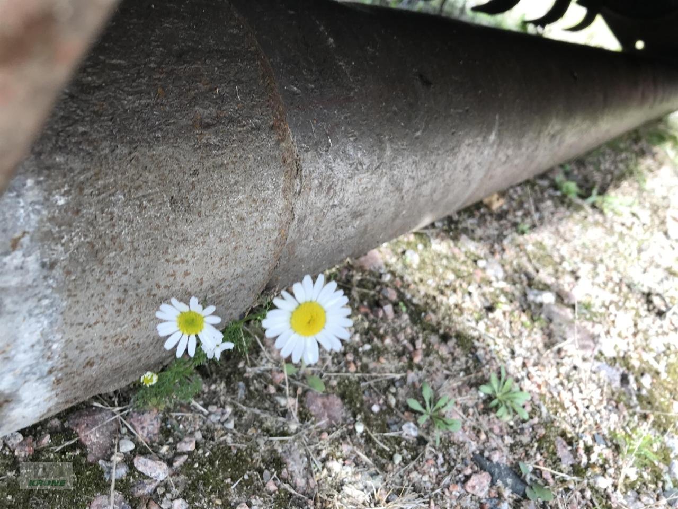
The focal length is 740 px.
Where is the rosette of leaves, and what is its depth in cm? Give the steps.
Location: (435, 412)
Edge pixels: (421, 384), (453, 431)
Size in the image = √((453 − 421)² + (431 − 384)²) = 57 px
Real size ≈ 3.4 cm
Distance = focal length × real size ÷ size in the image = 740 × 3.4 ÷ 57 = 44.1 cm
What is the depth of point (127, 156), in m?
0.266
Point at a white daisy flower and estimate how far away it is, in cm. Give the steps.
Location: (309, 319)
Edge pixels: (275, 347), (343, 292)
Size in the image = √((343 − 275)² + (347 − 292)²) = 87 px
Real size ≈ 3.8 cm
Distance = focal length × real size ÷ size in the image = 740 × 3.8 ÷ 87 = 32.3 cm
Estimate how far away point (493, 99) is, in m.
0.438
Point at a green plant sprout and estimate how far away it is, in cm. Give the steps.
Location: (185, 368)
Edge pixels: (136, 406), (269, 306)
Size in the image = √((269 − 136)² + (406 − 306)²) = 166 px
Real size ≈ 8.2 cm
Distance = focal length × real size ÷ size in the image = 740 × 8.2 ÷ 166 = 36.6 cm
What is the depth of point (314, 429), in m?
0.408
